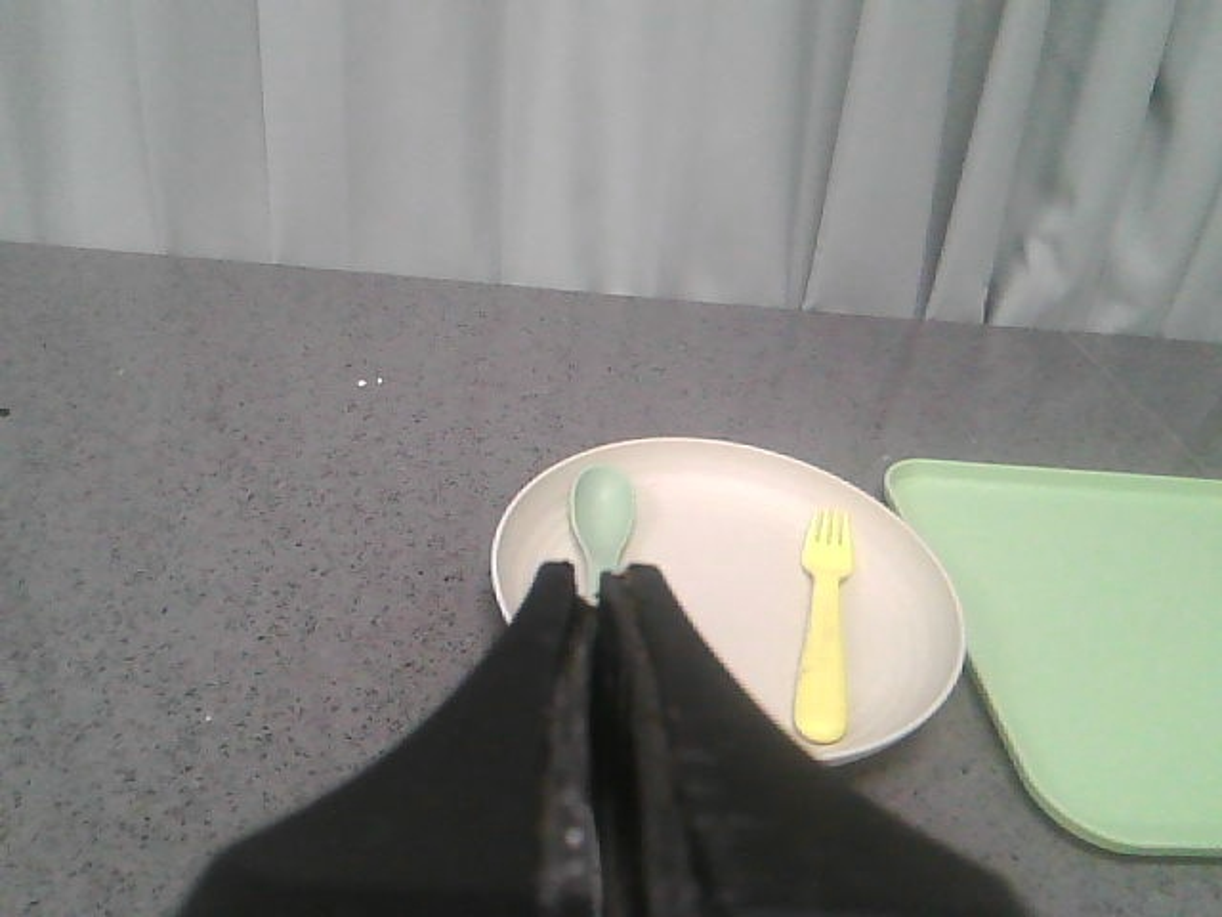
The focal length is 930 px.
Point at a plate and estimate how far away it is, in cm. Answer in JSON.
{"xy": [722, 507], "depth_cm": 53.0}
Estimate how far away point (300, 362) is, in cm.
63.6
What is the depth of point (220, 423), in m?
0.564
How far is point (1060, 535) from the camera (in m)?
0.551
